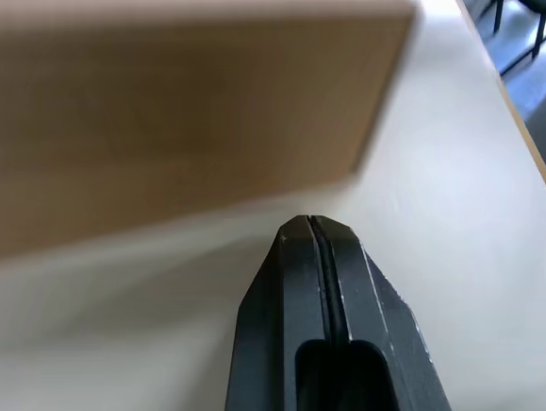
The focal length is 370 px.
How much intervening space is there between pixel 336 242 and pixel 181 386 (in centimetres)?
4.8

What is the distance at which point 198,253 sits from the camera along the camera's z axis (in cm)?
10.2

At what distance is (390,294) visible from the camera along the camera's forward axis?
6.5 centimetres

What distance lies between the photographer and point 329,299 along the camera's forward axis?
0.210 ft

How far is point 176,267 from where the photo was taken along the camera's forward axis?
0.325 feet

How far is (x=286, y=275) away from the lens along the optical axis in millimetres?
68

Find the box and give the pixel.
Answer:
[171,119]

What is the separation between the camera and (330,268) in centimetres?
6.9

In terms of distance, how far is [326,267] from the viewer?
70 mm

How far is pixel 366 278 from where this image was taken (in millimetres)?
67

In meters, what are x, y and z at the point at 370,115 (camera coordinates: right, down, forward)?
(0.025, -0.023, 0.096)

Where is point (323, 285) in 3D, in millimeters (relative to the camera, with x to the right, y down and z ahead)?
(9, 14, 66)
